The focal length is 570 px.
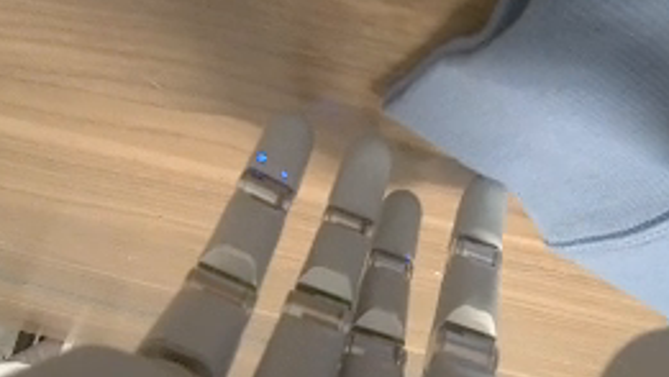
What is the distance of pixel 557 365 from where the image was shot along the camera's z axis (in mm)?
313

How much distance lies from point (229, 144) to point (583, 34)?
0.130m

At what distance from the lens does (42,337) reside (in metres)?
0.754

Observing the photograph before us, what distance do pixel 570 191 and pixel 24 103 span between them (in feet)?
0.649

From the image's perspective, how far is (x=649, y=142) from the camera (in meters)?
0.134

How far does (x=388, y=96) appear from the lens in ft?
0.531

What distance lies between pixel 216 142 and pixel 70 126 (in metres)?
0.063

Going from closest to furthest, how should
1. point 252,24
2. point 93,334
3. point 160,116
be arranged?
1. point 252,24
2. point 160,116
3. point 93,334

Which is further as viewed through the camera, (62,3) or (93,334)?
(93,334)

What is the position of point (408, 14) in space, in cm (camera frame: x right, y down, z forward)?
(1.8, -3.6, 14.0)

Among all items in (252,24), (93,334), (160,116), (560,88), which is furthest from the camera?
(93,334)

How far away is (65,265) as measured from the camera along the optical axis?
0.424 metres

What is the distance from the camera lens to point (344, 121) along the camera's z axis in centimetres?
18.1

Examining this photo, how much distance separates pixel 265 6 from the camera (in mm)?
153

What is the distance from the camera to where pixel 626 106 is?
5.06 inches

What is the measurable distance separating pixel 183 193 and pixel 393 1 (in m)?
0.150

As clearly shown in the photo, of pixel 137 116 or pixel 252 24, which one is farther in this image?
pixel 137 116

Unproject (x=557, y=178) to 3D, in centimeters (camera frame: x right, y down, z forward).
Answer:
(6.3, -0.3, 15.6)

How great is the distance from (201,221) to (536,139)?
17.9 centimetres

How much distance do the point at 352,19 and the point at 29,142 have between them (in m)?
0.177

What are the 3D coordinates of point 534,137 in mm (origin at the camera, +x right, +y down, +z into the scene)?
(53, -12, 148)

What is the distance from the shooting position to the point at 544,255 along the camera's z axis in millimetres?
211

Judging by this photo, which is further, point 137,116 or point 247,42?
point 137,116
